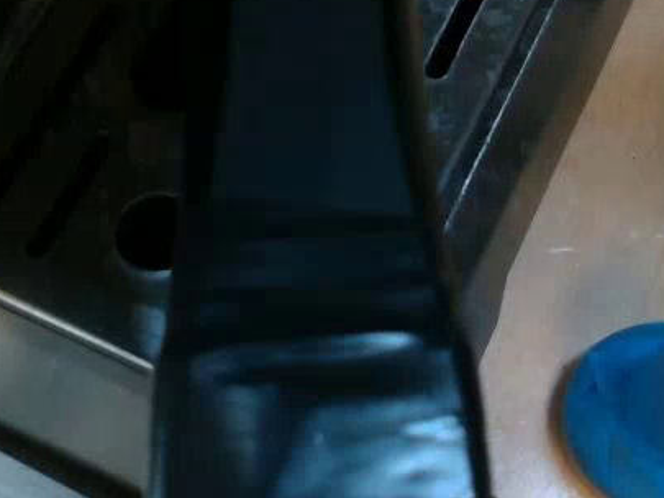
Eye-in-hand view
pixel <92, 292> camera distance: 0.22 m.
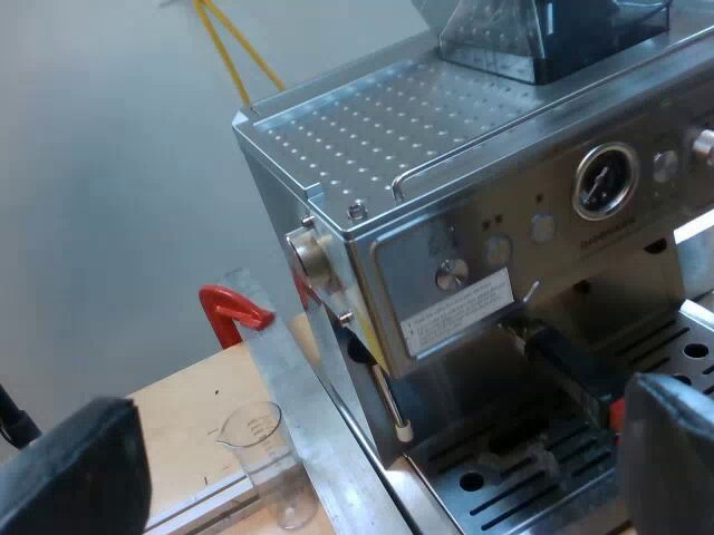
the machine @ <469, 256> camera distance: 0.37 m.
